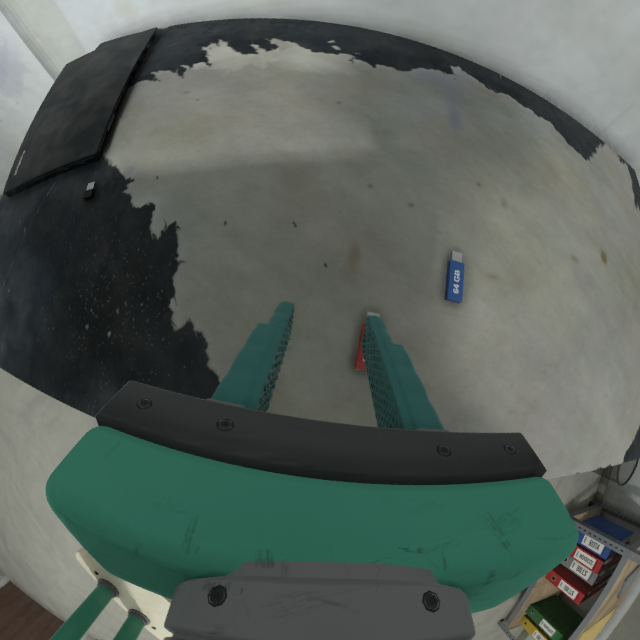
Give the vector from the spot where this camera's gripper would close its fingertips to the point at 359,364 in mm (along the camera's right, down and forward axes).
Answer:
(29, 36, 49)

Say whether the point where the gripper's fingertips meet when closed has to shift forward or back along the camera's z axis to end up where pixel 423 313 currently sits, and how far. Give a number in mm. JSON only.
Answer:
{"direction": "forward", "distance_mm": 65}

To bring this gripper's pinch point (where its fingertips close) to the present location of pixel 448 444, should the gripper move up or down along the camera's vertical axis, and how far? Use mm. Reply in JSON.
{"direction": "down", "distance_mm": 32}

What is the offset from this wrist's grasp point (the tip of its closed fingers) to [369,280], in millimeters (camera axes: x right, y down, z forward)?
(40, -40, 65)

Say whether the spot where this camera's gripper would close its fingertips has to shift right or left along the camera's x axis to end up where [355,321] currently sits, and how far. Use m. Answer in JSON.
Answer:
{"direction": "right", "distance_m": 0.026}

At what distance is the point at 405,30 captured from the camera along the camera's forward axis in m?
0.320

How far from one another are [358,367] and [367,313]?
0.161ft

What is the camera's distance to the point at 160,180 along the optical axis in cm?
27.2

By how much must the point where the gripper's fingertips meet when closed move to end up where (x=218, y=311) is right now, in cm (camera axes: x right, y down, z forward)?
(-10.0, -1.1, 5.4)

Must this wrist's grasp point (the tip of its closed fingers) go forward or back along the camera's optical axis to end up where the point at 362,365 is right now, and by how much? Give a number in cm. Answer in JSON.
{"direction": "forward", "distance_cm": 4.9}

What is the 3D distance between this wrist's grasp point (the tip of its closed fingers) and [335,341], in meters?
0.060

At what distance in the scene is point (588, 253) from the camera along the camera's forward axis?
0.300 m

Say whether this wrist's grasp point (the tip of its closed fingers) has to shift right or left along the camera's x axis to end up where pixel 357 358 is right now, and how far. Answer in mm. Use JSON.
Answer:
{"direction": "right", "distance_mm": 27}

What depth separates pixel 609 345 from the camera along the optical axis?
0.947 feet

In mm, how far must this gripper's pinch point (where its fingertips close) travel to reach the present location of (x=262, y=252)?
109

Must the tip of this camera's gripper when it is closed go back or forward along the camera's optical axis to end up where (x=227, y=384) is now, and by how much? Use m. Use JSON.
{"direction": "back", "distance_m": 0.106}

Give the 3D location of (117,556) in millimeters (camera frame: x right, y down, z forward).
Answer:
(-43, 50, 37)

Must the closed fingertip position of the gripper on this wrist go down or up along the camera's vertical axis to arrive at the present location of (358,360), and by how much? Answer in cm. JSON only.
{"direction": "down", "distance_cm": 3.3}
